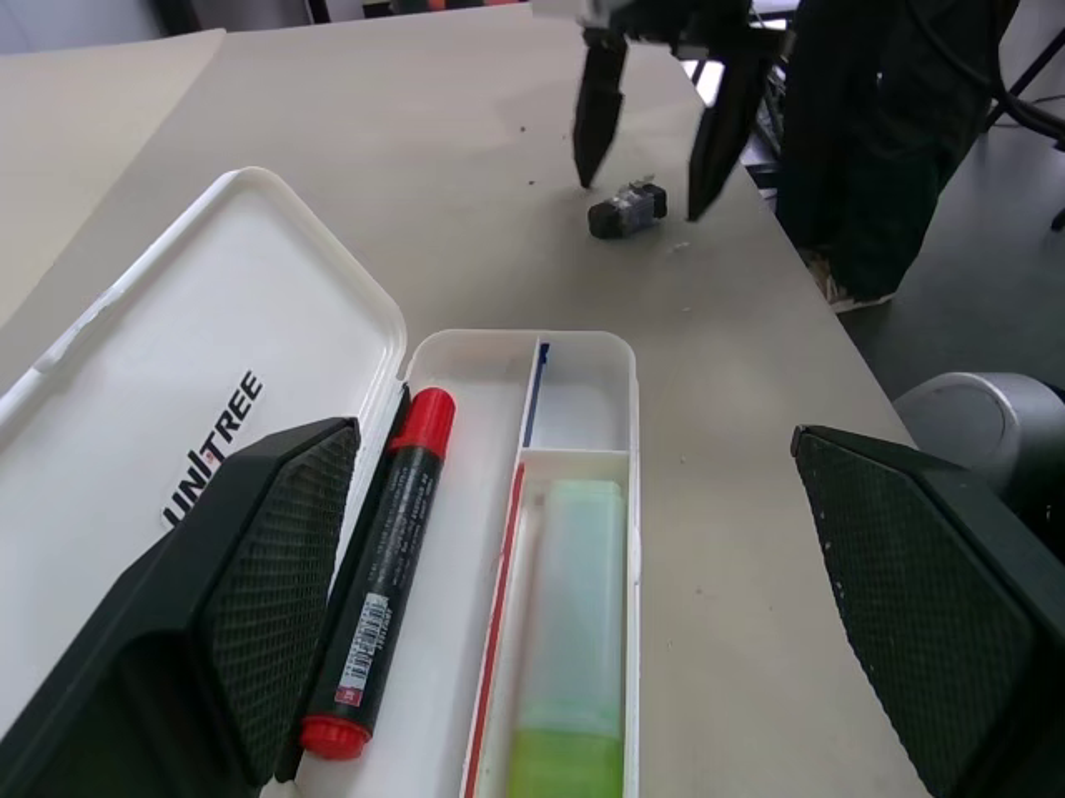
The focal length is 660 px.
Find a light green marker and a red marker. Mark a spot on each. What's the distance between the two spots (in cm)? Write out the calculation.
Light green marker: at (566, 649), depth ~ 17.8 cm
Red marker: at (380, 572), depth ~ 18.5 cm
Offset across the image ~ 5.5 cm
Depth offset = 18.5 - 17.8 = 0.7 cm
Total distance = sqrt(offset across the image**2 + depth offset**2) = sqrt(5.5**2 + 0.7**2) = 5.5 cm
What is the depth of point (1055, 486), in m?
0.36
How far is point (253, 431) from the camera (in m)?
0.19
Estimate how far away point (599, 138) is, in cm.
33.0
